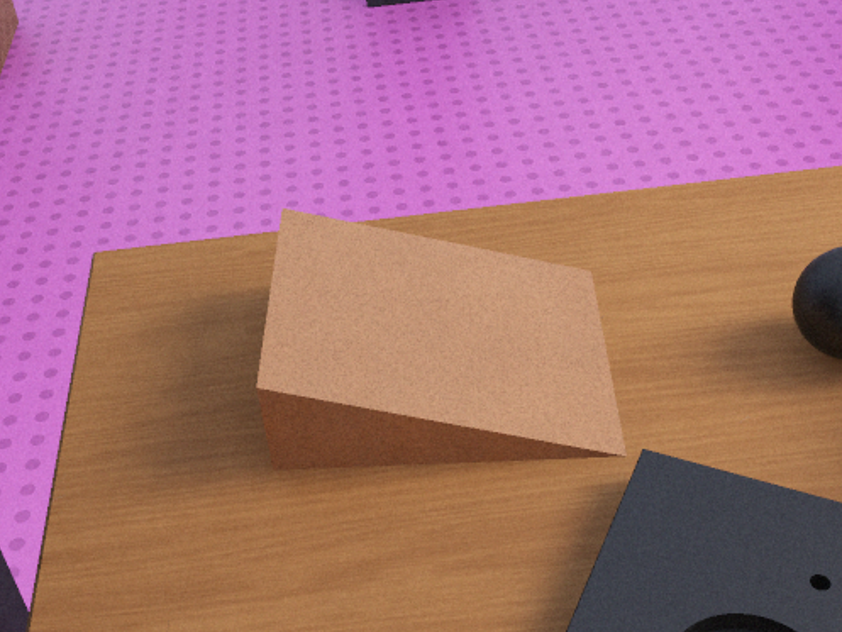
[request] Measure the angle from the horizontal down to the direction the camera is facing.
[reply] roughly 40°
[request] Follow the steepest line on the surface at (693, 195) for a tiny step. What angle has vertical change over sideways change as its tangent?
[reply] roughly 0°
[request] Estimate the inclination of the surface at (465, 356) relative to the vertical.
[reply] roughly 72°
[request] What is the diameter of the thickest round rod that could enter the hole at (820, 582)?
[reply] roughly 0.6 centimeters
